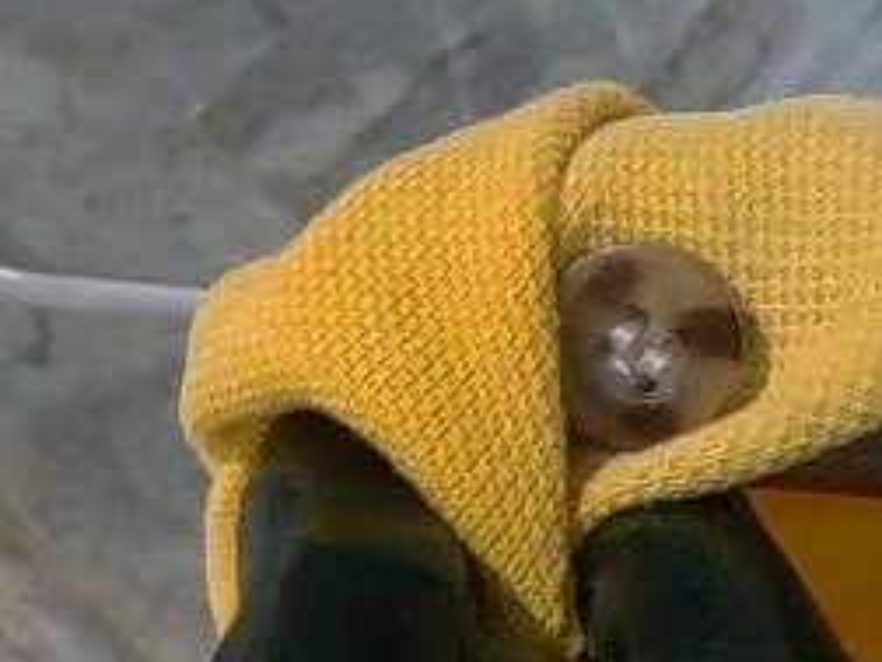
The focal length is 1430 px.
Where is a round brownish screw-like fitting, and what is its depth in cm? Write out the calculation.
Location: (659, 348)
Opposite edges: (561, 346), (757, 346)
Apparent size = 757 - 561 = 196 px
Real size ≈ 1.1 cm
Distance from the camera = focal length × real size / apparent size = 1430 × 1.1 / 196 = 8.0 cm
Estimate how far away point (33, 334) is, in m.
1.043
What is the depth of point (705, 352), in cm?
8.0
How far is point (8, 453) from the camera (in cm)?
97.0
